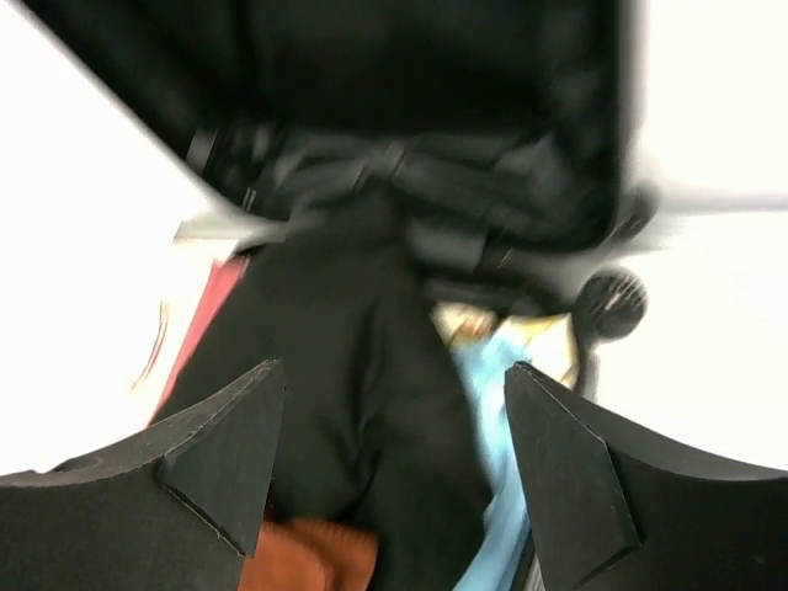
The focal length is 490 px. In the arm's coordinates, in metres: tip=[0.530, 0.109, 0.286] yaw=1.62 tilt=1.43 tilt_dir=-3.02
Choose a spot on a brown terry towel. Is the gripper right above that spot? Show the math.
Brown terry towel: pixel (304, 554)
Spot straight below the gripper: (575, 507)
Gap right in the image ≈ -0.123 m
Gap up in the image ≈ -0.037 m
Image right, in the arm's axes = (cos(yaw), sin(yaw)) = (cos(1.62), sin(1.62)) = (-0.049, 0.999)
Image up, in the arm's axes = (-sin(yaw), cos(yaw)) = (-0.999, -0.049)
Move = gap right * image right + gap up * image up = -0.123 * (-0.049, 0.999) + (-0.037) * (-0.999, -0.049) = (0.043, -0.121) m
New position = tip + move = (0.530, 0.109) + (0.043, -0.121) = (0.573, -0.012) m
Length of the move = sqrt(0.043^2 + (-0.121)^2) = 0.128 m
Lined up (within 0.02 m)? 0.128 >= 0.02, so no
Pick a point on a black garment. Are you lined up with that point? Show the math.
Black garment: pixel (376, 454)
Spot straight below the gripper: (575, 507)
Gap right in the image ≈ -0.098 m
Gap up in the image ≈ 0.023 m
Image right, in the arm's axes = (cos(yaw), sin(yaw)) = (cos(1.62), sin(1.62)) = (-0.049, 0.999)
Image up, in the arm's axes = (-sin(yaw), cos(yaw)) = (-0.999, -0.049)
Move = gap right * image right + gap up * image up = -0.098 * (-0.049, 0.999) + 0.023 * (-0.999, -0.049) = (-0.018, -0.099) m
New position = tip + move = (0.530, 0.109) + (-0.018, -0.099) = (0.512, 0.010) m
Length of the move = sqrt((-0.018)^2 + (-0.099)^2) = 0.101 m
Lined up (within 0.02 m)? 0.101 >= 0.02, so no
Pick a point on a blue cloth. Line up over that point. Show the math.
Blue cloth: pixel (485, 360)
Spot straight below the gripper: (575, 507)
Gap right in the image ≈ -0.023 m
Gap up in the image ≈ 0.081 m
Image right, in the arm's axes = (cos(yaw), sin(yaw)) = (cos(1.62), sin(1.62)) = (-0.049, 0.999)
Image up, in the arm's axes = (-sin(yaw), cos(yaw)) = (-0.999, -0.049)
Move = gap right * image right + gap up * image up = -0.023 * (-0.049, 0.999) + 0.081 * (-0.999, -0.049) = (-0.080, -0.027) m
New position = tip + move = (0.530, 0.109) + (-0.080, -0.027) = (0.450, 0.082) m
Length of the move = sqrt((-0.080)^2 + (-0.027)^2) = 0.084 m
Already lined up (within 0.02 m)? 0.084 >= 0.02, so no
